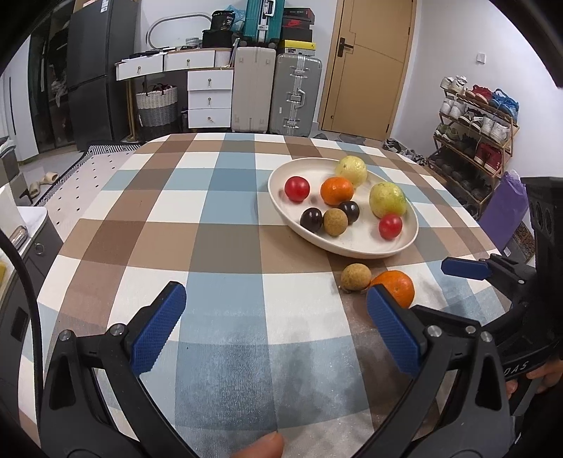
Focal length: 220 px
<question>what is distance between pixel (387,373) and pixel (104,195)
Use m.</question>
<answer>0.430 m</answer>
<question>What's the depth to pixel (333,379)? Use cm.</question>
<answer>13.2 cm</answer>
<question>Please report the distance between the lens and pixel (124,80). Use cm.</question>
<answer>125.3 cm</answer>
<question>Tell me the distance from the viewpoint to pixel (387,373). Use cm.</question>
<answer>13.4 cm</answer>
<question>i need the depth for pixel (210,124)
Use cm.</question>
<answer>162.2 cm</answer>
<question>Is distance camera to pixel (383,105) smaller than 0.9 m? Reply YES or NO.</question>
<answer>NO</answer>
